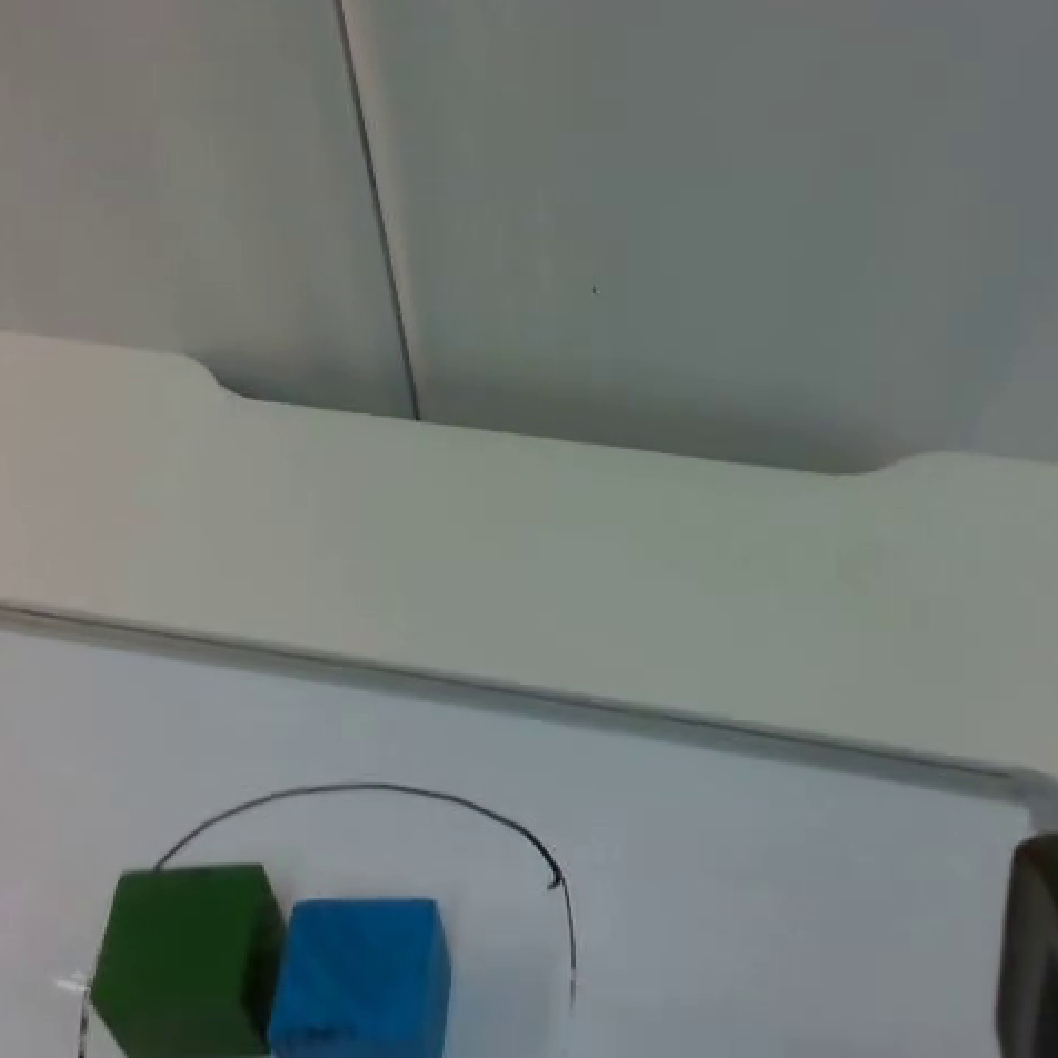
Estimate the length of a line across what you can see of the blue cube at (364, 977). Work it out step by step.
Physical size ≈ 5.8 cm
Endpoints: (281, 977), (450, 977)
Size in the image = 450 − 281 = 169 px
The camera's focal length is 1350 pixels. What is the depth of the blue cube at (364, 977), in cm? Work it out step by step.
Distance = focal length × physical size / size in the image = 1350 × 5.8 / 169 = 46.3 cm
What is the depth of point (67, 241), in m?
0.74
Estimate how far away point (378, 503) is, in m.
0.68
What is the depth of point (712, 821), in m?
0.54
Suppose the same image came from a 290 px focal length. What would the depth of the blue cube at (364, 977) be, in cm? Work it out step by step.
Distance = focal length × physical size / size in the image = 290 × 5.8 / 169 = 10.0 cm
